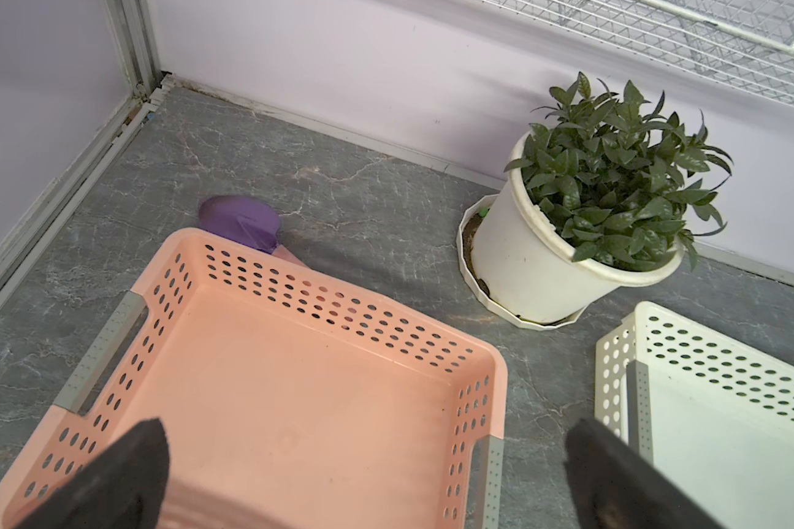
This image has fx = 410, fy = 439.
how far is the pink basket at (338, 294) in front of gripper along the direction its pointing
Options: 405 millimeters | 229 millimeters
229 millimeters
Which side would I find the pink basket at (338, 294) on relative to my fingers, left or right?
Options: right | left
left
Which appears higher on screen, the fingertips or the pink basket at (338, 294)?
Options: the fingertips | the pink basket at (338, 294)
the pink basket at (338, 294)
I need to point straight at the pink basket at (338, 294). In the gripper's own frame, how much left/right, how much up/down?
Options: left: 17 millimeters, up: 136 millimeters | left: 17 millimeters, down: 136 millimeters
left: 17 millimeters, down: 136 millimeters
